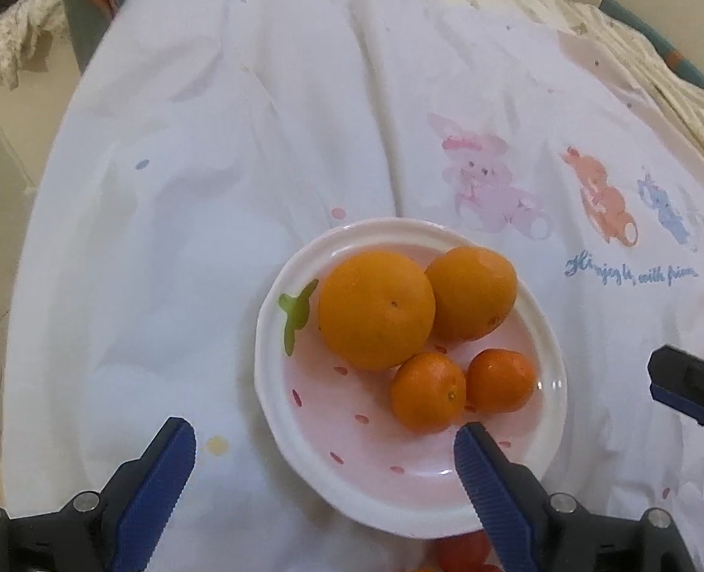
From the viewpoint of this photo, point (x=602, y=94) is 532 mm away.
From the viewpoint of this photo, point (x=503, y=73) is 441 mm away.
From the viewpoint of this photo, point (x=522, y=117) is 393 mm away.
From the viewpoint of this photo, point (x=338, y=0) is 433 mm away.
